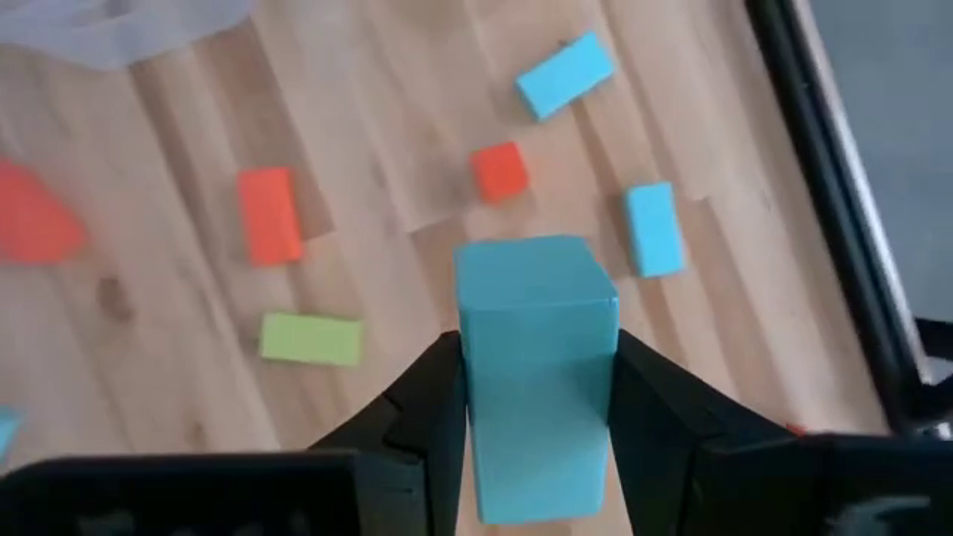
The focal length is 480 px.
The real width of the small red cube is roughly 3.3 cm.
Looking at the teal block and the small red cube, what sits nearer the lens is the teal block.
